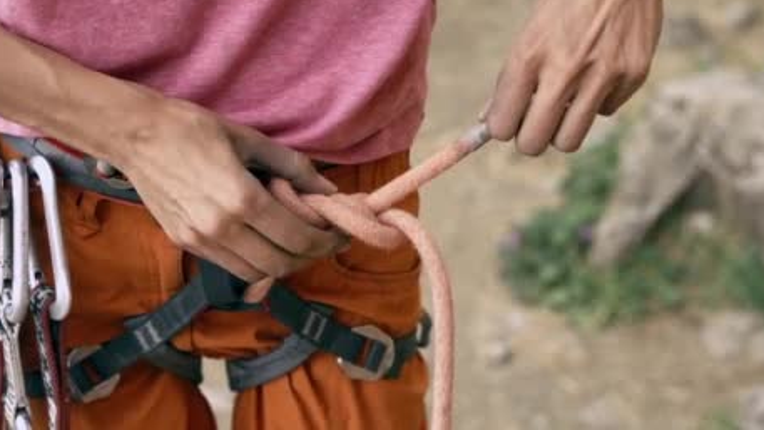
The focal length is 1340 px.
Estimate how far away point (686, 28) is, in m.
4.309
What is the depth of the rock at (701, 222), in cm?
309.4
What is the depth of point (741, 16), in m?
4.504
